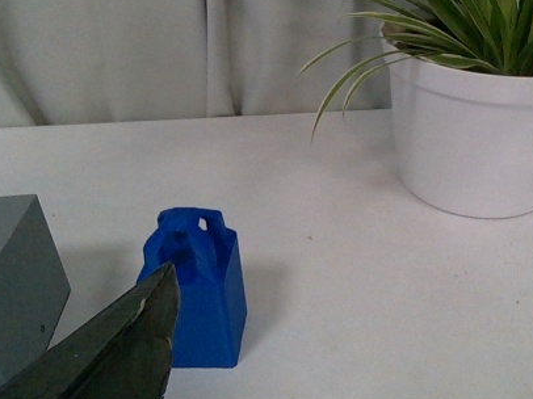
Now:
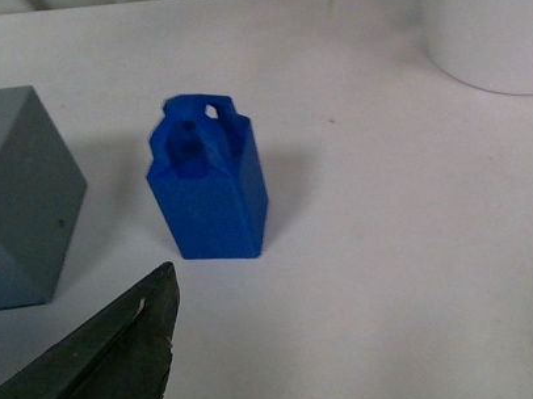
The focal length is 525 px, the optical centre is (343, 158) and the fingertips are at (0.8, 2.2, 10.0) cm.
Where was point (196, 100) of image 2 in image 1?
[189, 213]
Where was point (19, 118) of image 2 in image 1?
[20, 224]
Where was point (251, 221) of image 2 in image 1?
[231, 330]
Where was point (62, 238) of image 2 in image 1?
[41, 344]
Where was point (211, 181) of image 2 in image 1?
[197, 288]
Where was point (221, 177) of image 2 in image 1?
[207, 285]
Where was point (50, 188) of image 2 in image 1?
[38, 292]
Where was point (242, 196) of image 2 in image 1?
[225, 304]
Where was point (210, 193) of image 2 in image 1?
[195, 300]
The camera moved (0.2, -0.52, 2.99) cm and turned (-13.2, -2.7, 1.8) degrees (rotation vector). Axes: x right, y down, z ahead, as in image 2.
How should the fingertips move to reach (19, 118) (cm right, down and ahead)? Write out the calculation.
In image 1: (20, 224)
Lens distortion: small
Without the rotation = (20, 224) rotated by (13.2, 2.7, -1.8) degrees = (55, 112)
Parallax in x = 55 - 19 = 36 px
Pixels from centre = 55 - 343 = -288 px
Depth = (focal length * move right - pixels from centre * move ahead) / parallax = (525 * 0.2 - (-288) * 2.99) / 36 = (105 - (-861.12)) / 36 = 966.12 / 36 = 26.8 cm
Right of the camera: about -16.8 cm
Down from the camera: about -2.1 cm
Offset = (right, down, depth) - fingertips = (-16.8, -2.1, 26.8) - (0.8, 2.2, 10.0) = (-17.6, -4.3, 16.8) cm
Between the fingers? no
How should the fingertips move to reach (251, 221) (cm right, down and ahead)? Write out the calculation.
In image 1: (231, 330)
Lens distortion: small, but the point shifts too little to triangulate reliably
Estimated depth: about 27.3 cm
Right of the camera = (x - centre x) * depth / focal length = (251 - 343) * 27.3 / 525 = -4.8 cm
Down from the camera = (y - centre y) * depth / focal length = (221 - 158) * 27.3 / 525 = 3.3 cm
Offset = (right, down, depth) - fingertips = (-4.8, 3.3, 27.3) - (0.8, 2.2, 10.0) = (-5.6, 1.1, 17.3) cm
Between the fingers? no
